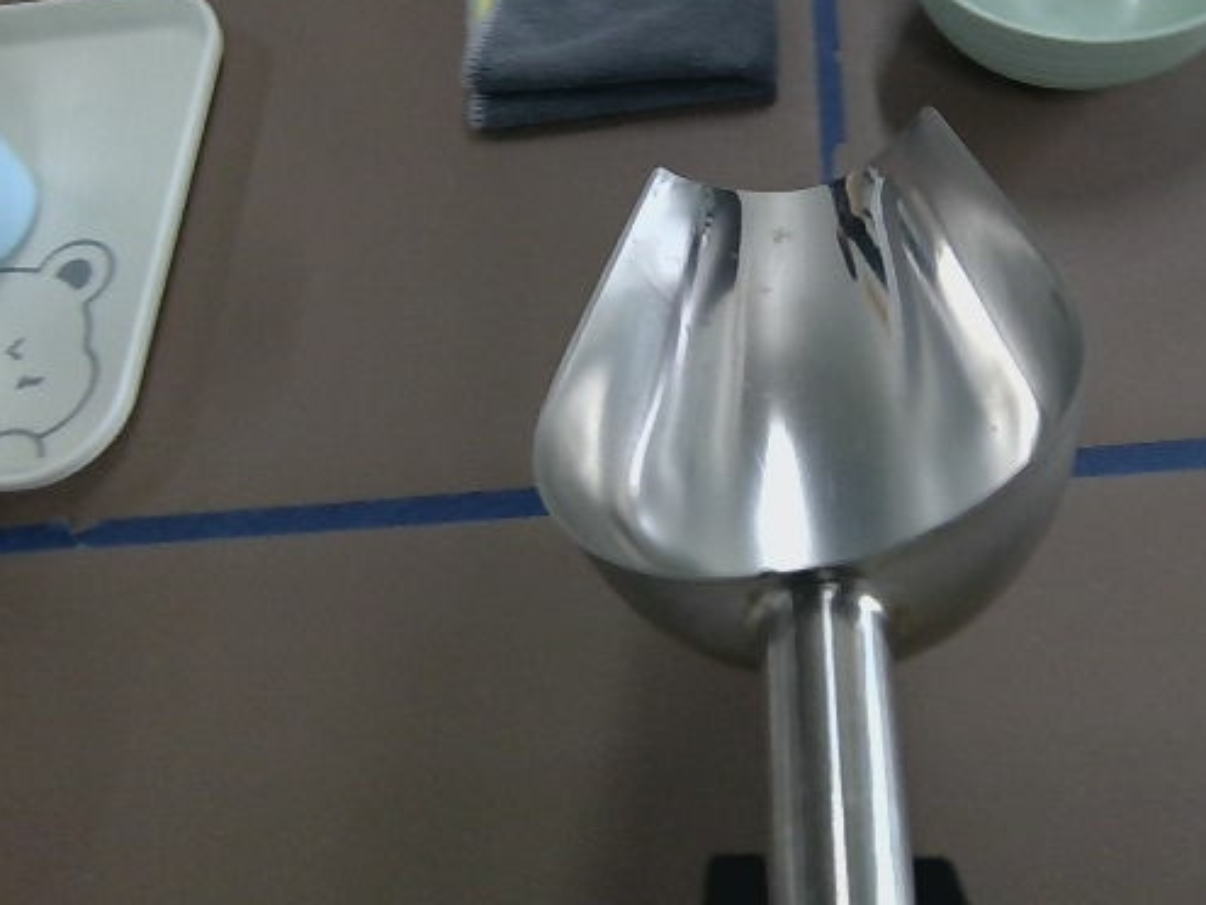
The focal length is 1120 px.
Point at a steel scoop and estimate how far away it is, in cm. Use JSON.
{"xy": [808, 431], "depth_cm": 19.6}
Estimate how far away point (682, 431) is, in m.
0.199
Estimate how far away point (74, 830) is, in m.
0.335
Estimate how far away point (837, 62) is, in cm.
43.9
